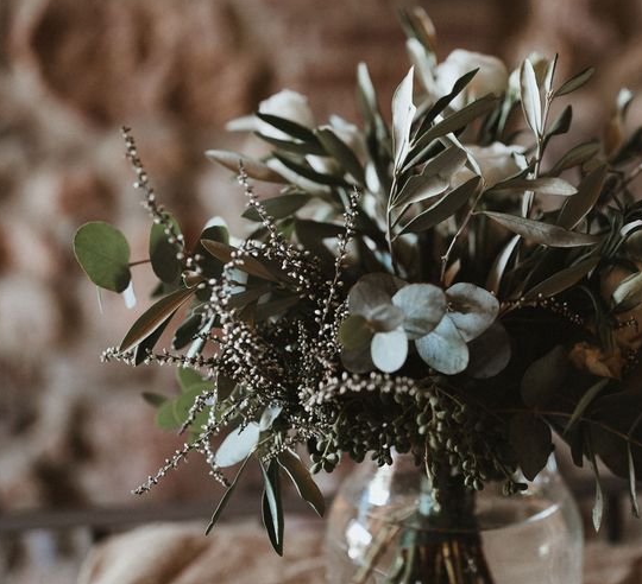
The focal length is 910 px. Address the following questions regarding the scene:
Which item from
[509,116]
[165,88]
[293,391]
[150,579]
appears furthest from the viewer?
[165,88]

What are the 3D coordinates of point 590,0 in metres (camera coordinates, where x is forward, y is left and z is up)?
(1.43, -0.42, 0.46)

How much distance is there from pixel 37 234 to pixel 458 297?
107 cm

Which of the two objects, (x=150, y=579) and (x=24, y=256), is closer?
(x=150, y=579)

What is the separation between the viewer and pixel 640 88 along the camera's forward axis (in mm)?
1447

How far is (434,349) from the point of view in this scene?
58 centimetres

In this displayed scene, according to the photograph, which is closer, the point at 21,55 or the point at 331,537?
the point at 331,537

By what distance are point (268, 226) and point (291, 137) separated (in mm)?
139

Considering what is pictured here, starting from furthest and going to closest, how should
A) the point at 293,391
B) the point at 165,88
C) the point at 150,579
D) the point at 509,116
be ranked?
the point at 165,88 → the point at 150,579 → the point at 509,116 → the point at 293,391

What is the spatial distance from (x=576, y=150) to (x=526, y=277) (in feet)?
0.34

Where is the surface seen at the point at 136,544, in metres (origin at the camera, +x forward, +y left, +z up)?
(1.02, 0.21, -0.28)

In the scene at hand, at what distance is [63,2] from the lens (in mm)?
1454

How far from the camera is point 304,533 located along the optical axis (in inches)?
42.0

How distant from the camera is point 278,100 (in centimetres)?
74

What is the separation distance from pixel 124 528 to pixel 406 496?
2.37ft

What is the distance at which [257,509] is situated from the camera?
107 cm

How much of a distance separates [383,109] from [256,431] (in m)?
0.85

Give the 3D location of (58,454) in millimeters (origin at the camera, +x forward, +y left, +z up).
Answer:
(1517, 430, -267)

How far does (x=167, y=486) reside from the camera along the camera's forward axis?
57.5 inches

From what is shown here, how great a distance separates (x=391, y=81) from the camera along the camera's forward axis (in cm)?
142

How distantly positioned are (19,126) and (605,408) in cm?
115

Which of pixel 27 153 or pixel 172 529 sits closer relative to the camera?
pixel 172 529

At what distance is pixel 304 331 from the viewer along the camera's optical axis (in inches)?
24.5
